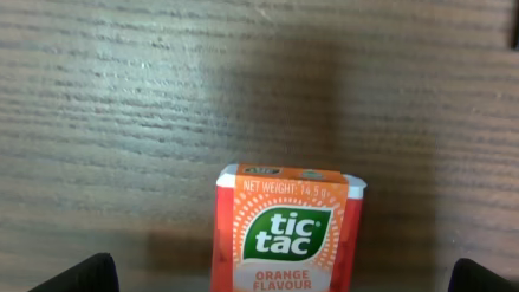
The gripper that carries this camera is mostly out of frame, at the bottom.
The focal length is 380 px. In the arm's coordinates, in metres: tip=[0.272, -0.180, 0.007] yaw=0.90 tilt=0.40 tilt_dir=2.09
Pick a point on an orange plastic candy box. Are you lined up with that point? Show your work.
Orange plastic candy box: pixel (286, 239)
Spot straight below the gripper: (276, 282)
Error right in the picture ≈ 0.002 m
Error up in the picture ≈ 0.013 m
Picture right, in the arm's axes = (cos(yaw), sin(yaw)) = (cos(0.90), sin(0.90)) = (0.622, 0.783)
Picture up, in the arm's axes = (-sin(yaw), cos(yaw)) = (-0.783, 0.622)
Move = error right * picture right + error up * picture up = 0.002 * (0.622, 0.783) + 0.013 * (-0.783, 0.622) = (-0.009, 0.010) m
New position = tip + move = (0.272, -0.180) + (-0.009, 0.010) = (0.263, -0.170) m
Length of the move = sqrt((-0.009)^2 + 0.010^2) = 0.013 m
Lined up (within 0.02 m)? 0.013 < 0.02, so yes
